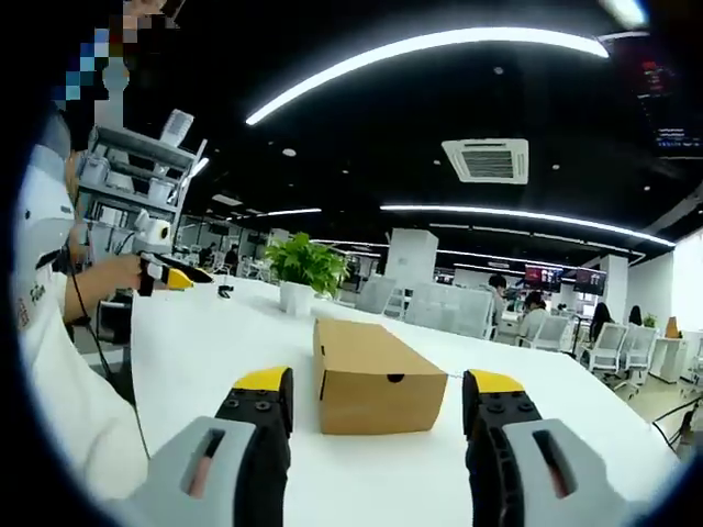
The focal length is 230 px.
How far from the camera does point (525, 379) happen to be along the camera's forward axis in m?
0.463

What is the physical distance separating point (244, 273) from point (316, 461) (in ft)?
18.208

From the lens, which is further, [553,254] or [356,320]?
[553,254]

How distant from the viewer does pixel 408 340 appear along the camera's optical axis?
81.0 centimetres

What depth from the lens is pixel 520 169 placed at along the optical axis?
6.812 feet

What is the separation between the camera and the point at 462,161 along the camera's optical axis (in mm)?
2345

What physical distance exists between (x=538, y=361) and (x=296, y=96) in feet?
8.906

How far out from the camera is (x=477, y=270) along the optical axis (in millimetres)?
4950

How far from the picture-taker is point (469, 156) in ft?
7.213

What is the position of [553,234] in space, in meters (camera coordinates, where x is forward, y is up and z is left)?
(3.954, 0.736, -4.072)

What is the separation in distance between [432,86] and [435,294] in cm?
182.2

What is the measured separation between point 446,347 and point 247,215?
220.51 inches

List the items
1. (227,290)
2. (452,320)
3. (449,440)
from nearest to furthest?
(449,440)
(227,290)
(452,320)

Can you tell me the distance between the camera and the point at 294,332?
65.5 cm

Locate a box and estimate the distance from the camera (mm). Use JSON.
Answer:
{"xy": [379, 379], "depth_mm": 241}

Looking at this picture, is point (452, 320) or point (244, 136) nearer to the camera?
point (452, 320)

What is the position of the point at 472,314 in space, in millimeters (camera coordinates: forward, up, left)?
(1126, -251, -539)

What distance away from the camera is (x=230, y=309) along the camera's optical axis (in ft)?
2.333
